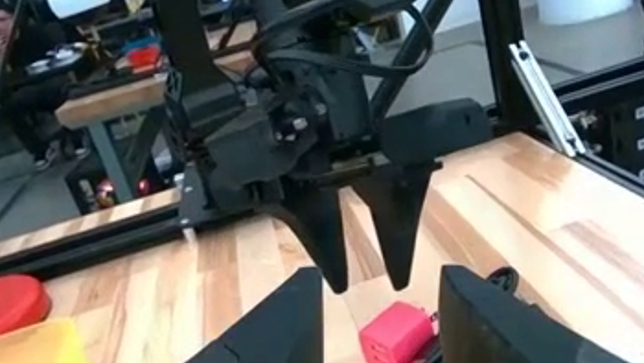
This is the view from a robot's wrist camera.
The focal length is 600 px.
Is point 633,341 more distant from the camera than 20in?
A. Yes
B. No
B.
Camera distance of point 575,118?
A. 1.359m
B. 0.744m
B.
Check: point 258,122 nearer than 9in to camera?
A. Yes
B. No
B.
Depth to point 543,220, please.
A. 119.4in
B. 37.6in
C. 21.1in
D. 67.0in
C.
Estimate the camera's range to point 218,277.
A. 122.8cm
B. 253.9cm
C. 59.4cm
C.
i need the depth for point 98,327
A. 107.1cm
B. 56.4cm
B.
